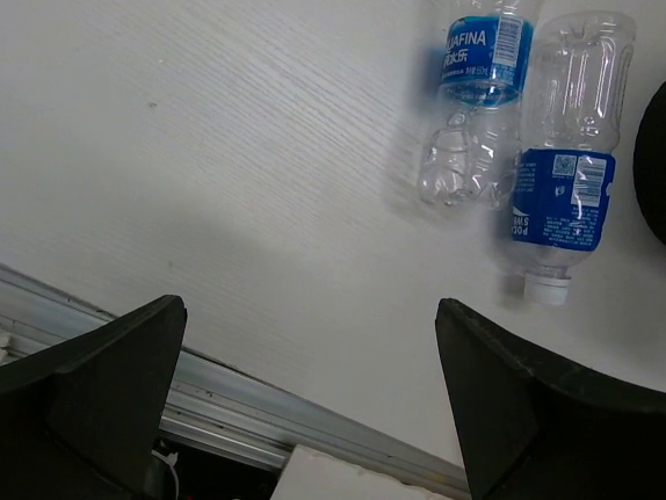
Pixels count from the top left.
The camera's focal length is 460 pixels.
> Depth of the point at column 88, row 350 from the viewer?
0.10 m from the camera.
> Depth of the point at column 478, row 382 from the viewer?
0.11 m from the camera.
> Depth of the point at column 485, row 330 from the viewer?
0.11 m from the camera.
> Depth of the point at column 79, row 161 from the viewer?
0.28 m from the camera.
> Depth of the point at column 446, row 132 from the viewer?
0.34 m from the camera.
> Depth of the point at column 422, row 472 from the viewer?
0.38 m from the camera.
